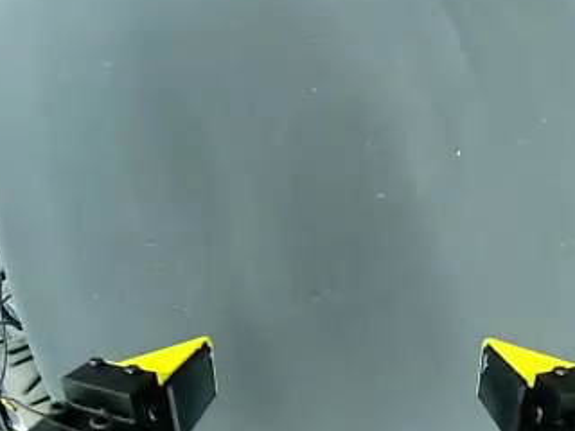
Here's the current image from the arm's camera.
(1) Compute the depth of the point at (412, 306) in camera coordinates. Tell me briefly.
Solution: 20.2 cm.
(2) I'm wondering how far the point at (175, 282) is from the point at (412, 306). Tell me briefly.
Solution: Estimated: 13.5 cm.
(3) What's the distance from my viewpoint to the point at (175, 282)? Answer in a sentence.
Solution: It's roughly 20.8 cm from the lens.
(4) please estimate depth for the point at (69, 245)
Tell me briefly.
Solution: Looks like 21.1 cm.
